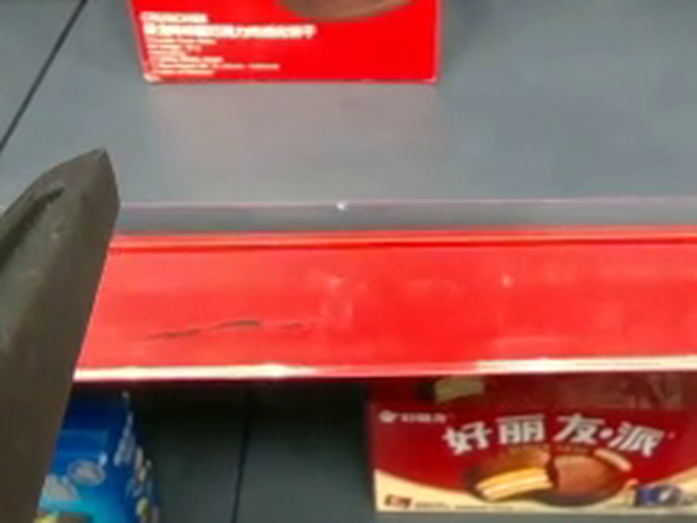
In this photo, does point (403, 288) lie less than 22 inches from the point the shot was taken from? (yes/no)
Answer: Yes.
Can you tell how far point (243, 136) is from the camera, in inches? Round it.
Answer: 12 inches.
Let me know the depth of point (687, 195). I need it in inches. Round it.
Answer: 10 inches.
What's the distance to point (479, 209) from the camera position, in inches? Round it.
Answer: 11 inches.
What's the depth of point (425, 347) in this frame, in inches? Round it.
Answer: 11 inches.
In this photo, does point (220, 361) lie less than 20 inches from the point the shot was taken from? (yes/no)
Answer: Yes.
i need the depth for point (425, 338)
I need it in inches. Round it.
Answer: 11 inches.
